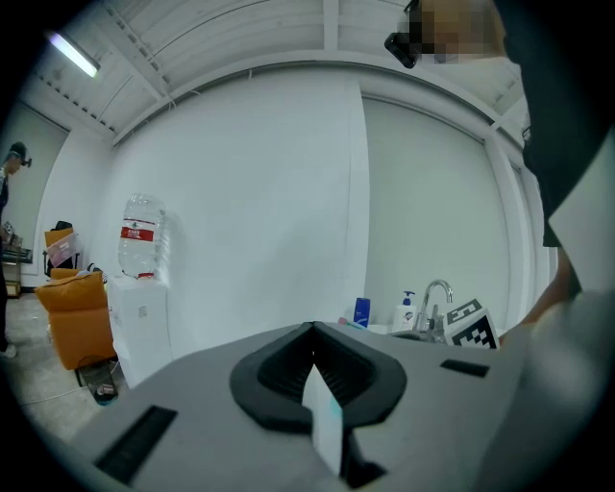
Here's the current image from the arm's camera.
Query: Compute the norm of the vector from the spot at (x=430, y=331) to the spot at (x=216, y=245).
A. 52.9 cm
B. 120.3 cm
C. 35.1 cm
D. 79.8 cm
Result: D
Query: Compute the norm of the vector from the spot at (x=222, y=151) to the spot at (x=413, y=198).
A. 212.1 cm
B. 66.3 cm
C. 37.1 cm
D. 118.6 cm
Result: D
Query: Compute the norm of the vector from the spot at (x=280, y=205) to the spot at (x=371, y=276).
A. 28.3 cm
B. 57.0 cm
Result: B
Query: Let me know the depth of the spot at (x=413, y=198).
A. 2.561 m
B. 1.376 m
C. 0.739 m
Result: C
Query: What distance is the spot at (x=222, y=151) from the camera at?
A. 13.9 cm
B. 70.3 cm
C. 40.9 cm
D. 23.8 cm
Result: B
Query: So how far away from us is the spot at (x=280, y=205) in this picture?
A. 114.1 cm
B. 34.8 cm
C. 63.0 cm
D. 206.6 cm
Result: C
